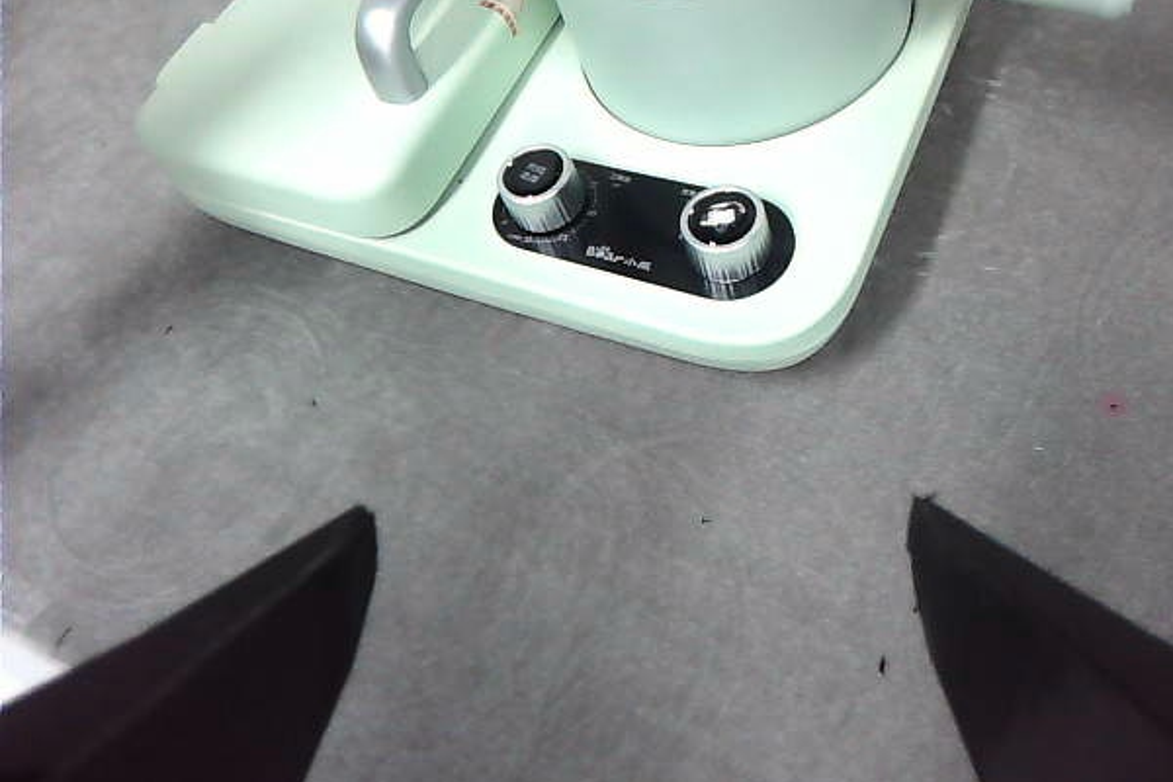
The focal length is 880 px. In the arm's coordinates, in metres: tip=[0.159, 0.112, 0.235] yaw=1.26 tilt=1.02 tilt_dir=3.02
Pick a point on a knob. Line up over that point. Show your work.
Knob: pixel (540, 178)
Spot straight below the gripper: (826, 778)
Error right in the picture ≈ -0.082 m
Error up in the picture ≈ 0.211 m
Picture right, in the arm's axes = (cos(yaw), sin(yaw)) = (cos(1.26), sin(1.26)) = (0.306, 0.952)
Picture up, in the arm's axes = (-sin(yaw), cos(yaw)) = (-0.952, 0.306)
Move = error right × picture right + error up × picture up = -0.082 × (0.306, 0.952) + 0.211 × (-0.952, 0.306) = (-0.226, -0.013) m
New position = tip + move = (0.159, 0.112) + (-0.226, -0.013) = (-0.067, 0.099) m
Length of the move = √((-0.226)² + (-0.013)²) = 0.226 m
Already lined up (within 0.02 m)? 0.226 ≥ 0.02, so no
